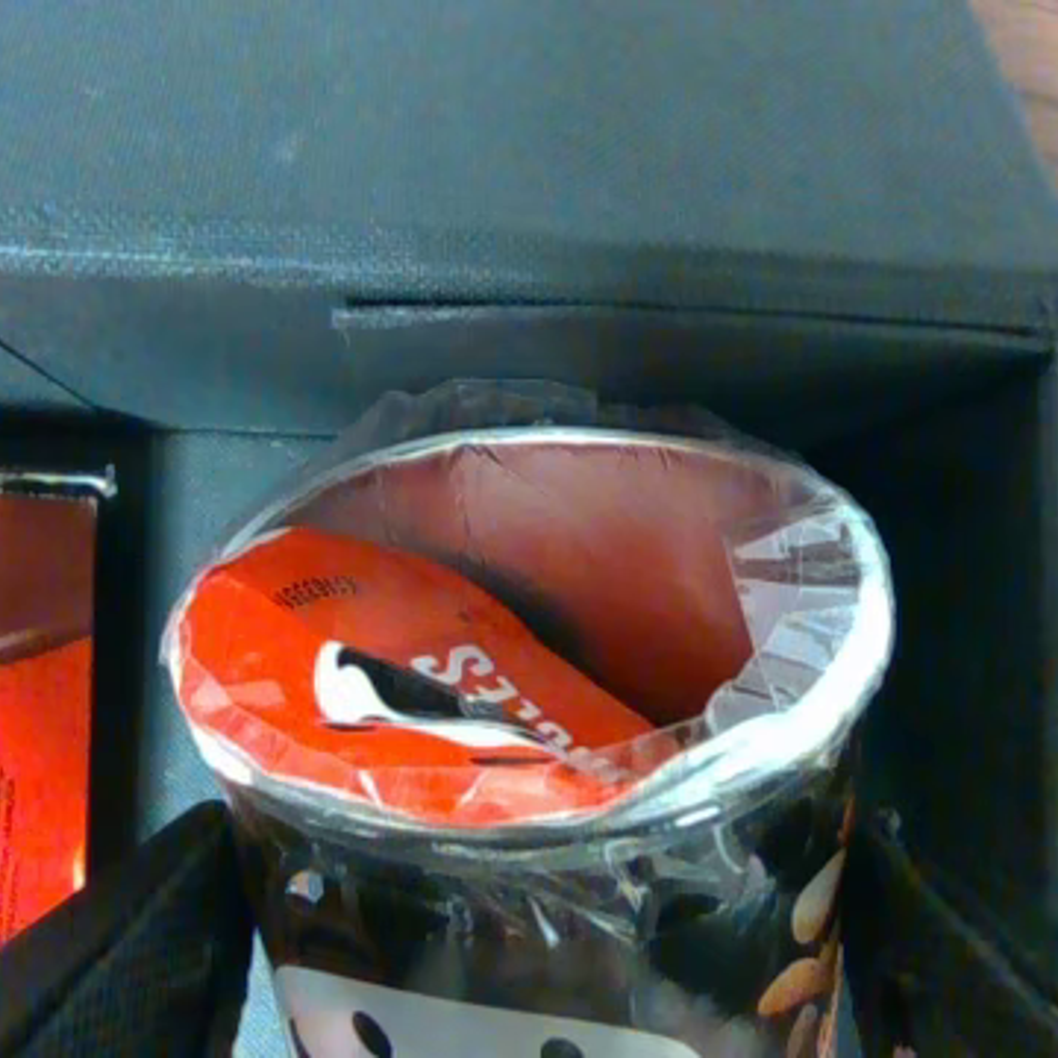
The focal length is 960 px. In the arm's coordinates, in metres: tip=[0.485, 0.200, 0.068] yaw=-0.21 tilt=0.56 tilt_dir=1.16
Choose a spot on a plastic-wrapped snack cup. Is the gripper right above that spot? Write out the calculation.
Plastic-wrapped snack cup: pixel (530, 706)
Where the gripper would land: (532, 875)
Gap right in the image ≈ -0.003 m
Gap up in the image ≈ 0.018 m
Image right, in the arm's axes = (cos(yaw), sin(yaw)) = (cos(-0.21), sin(-0.21)) = (0.978, -0.208)
Image up, in the arm's axes = (-sin(yaw), cos(yaw)) = (0.208, 0.978)
Move = gap right × image right + gap up × image up = -0.003 × (0.978, -0.208) + 0.018 × (0.208, 0.978) = (0.001, 0.018) m
Target = tip + move = (0.485, 0.200) + (0.001, 0.018) = (0.486, 0.218) m
Distance to move = √(0.001² + 0.018²) = 0.018 m
Lined up (within 0.02 m)? 0.018 < 0.02, so yes
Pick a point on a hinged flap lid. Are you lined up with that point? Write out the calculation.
Hinged flap lid: pixel (310, 133)
Where the gripper would land: (532, 875)
Gap right in the image ≈ -0.025 m
Gap up in the image ≈ 0.077 m
Image right, in the arm's axes = (cos(yaw), sin(yaw)) = (cos(-0.21), sin(-0.21)) = (0.978, -0.208)
Image up, in the arm's axes = (-sin(yaw), cos(yaw)) = (0.208, 0.978)
Move = gap right × image right + gap up × image up = -0.025 × (0.978, -0.208) + 0.077 × (0.208, 0.978) = (-0.008, 0.081) m
Target = tip + move = (0.485, 0.200) + (-0.008, 0.081) = (0.477, 0.281) m
Distance to move = √((-0.008)² + 0.081²) = 0.081 m
Lined up (within 0.02 m)? 0.081 ≥ 0.02, so no
